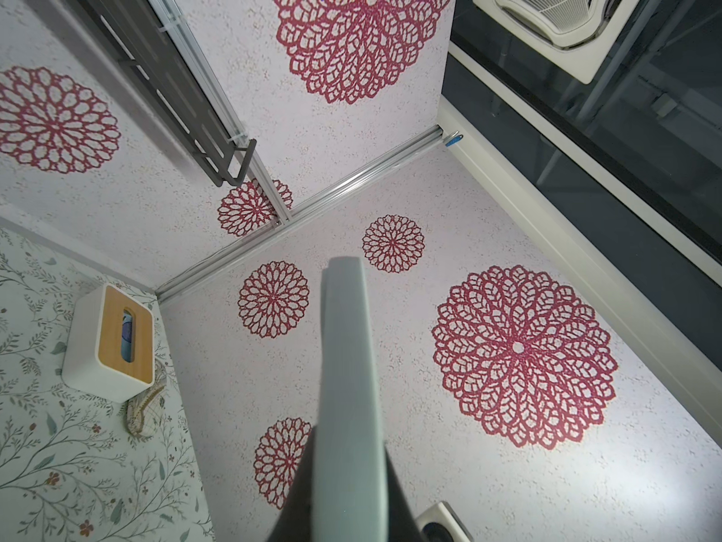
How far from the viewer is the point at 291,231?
2.950 feet

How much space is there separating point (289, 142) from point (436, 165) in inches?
17.69

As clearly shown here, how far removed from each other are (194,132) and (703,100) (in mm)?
2321

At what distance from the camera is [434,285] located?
31.44 inches

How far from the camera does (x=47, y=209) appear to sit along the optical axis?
538mm

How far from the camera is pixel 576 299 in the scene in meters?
0.75

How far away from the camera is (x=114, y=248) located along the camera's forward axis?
26.76 inches

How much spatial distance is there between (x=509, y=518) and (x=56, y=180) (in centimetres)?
103.9

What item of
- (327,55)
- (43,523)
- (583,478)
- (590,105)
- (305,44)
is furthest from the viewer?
(590,105)

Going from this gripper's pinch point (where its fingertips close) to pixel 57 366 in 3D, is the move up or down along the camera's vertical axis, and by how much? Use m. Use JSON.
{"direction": "down", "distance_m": 0.090}

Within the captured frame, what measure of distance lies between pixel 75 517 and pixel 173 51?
2.027 feet

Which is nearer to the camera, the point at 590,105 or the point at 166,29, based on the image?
the point at 166,29

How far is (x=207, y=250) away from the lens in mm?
848

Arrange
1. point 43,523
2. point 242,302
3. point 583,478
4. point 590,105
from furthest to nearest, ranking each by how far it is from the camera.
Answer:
point 590,105 → point 242,302 → point 583,478 → point 43,523

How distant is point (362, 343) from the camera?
0.08m

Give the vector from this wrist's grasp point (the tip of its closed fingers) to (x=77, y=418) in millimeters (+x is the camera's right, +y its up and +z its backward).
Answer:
(-427, -161, -347)

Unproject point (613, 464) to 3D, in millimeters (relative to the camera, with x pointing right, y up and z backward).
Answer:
(500, -359, -635)

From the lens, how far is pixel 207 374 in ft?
2.56

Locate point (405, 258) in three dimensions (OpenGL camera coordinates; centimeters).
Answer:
(11.6, 3.2, -83.2)

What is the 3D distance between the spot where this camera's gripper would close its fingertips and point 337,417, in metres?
0.04

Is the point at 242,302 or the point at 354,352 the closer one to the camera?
the point at 354,352

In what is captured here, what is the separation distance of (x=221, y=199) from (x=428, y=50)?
1.940ft

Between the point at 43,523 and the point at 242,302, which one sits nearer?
the point at 43,523

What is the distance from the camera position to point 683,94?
164.1 centimetres

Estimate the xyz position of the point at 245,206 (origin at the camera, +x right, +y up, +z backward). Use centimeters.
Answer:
(-31.1, 16.1, -79.5)

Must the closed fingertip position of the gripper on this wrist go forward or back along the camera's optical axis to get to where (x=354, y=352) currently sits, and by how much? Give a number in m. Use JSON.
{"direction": "back", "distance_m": 0.020}

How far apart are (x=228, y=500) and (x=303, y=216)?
0.69 meters
